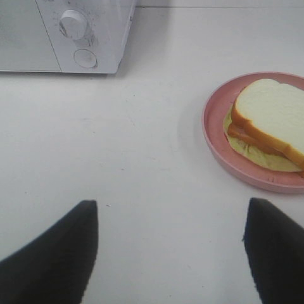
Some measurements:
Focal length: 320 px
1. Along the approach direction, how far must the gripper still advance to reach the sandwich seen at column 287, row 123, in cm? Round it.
27 cm.
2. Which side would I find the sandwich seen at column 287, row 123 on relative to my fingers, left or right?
Right.
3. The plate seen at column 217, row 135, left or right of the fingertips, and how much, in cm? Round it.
7 cm right.
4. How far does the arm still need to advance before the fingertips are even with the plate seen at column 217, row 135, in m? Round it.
0.31 m.
